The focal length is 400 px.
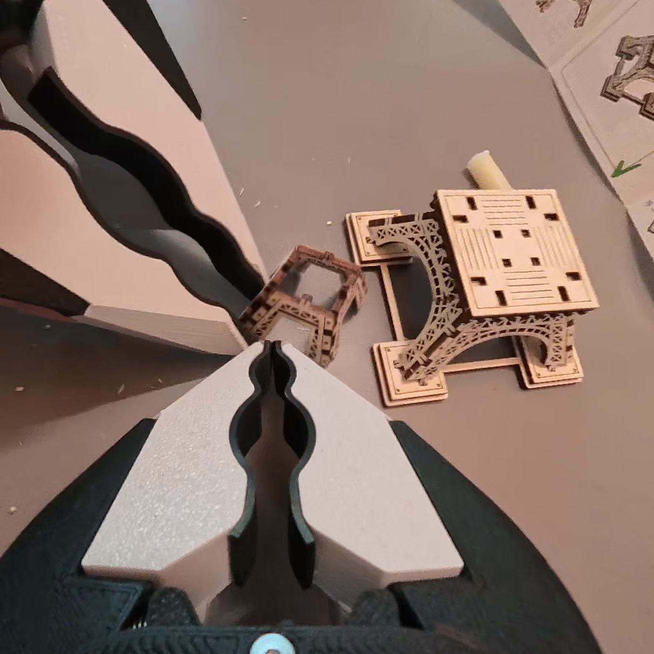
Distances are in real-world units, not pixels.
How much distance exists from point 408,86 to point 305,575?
0.749ft

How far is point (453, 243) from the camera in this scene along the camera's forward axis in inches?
5.67

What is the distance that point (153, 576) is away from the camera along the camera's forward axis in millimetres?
55

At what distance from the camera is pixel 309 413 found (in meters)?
0.10

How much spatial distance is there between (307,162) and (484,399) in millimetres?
127

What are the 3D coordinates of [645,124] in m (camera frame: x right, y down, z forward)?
(0.140, -0.087, 0.219)

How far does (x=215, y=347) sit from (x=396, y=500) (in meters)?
0.08

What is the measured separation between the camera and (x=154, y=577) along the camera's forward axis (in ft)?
0.18

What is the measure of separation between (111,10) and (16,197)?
54mm

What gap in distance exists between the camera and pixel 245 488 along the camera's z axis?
0.07 m

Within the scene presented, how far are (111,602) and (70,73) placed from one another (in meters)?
0.11

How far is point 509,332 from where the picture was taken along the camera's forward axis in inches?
6.00

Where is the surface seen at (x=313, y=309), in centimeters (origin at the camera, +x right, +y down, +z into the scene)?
(-0.6, -0.4, 14.2)

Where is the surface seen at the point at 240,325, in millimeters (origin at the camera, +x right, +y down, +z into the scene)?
(-32, 1, 141)

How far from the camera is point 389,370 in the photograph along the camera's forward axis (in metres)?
0.16

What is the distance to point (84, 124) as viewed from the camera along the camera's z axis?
0.327ft

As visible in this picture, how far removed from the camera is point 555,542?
0.494 ft
